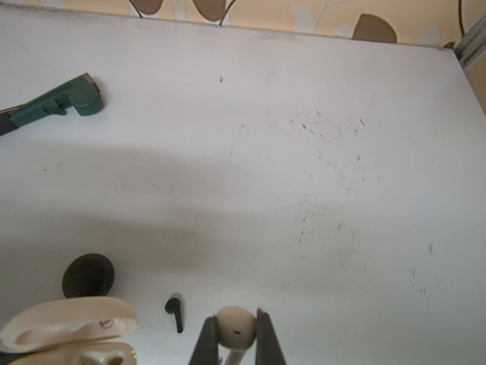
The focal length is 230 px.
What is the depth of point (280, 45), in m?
0.43
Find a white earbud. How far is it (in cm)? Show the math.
Location: (237, 321)
Endpoints: (235, 306), (240, 361)
Size in the image = √((240 - 235)² + (361 - 306)²) = 55 px
True size ≈ 2.3 cm
Distance = focal length · true size / size in the image = 230 · 2.3 / 55 = 9.6 cm
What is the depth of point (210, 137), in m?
0.34
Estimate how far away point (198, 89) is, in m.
0.38
